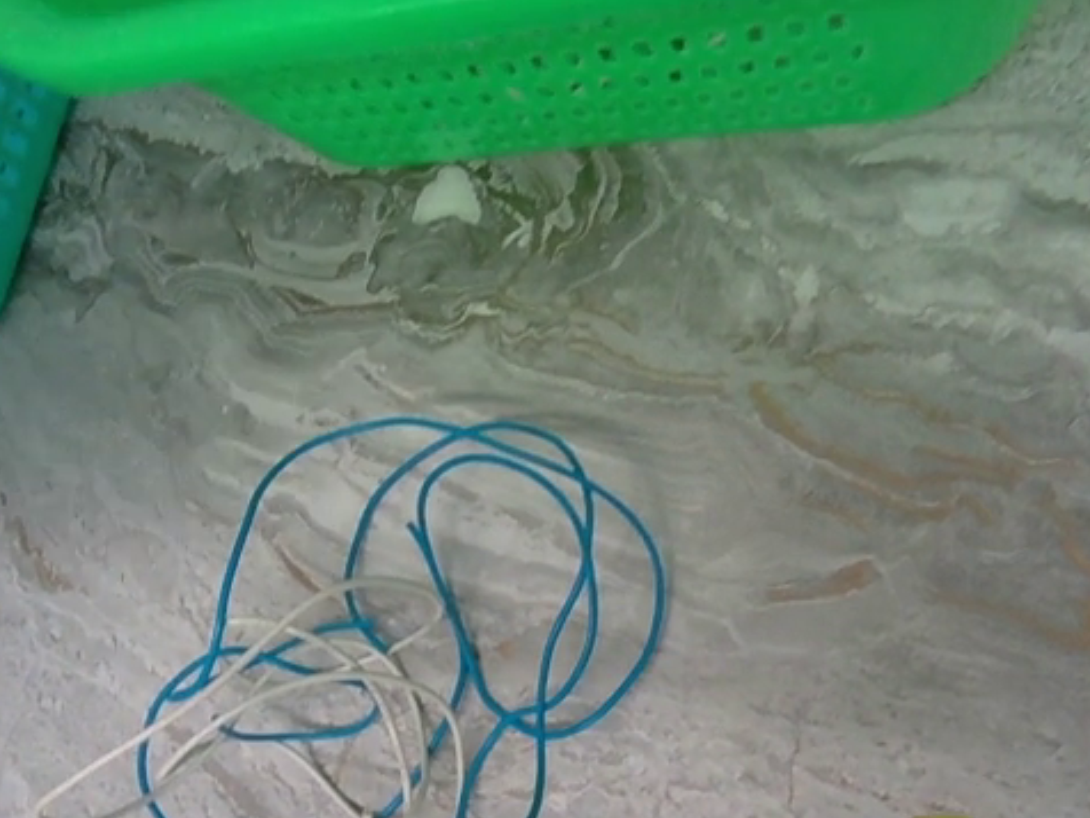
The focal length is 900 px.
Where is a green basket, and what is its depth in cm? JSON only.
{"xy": [852, 44], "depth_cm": 16.9}
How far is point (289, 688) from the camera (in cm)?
23.2
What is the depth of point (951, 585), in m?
0.189
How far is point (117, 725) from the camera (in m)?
0.254
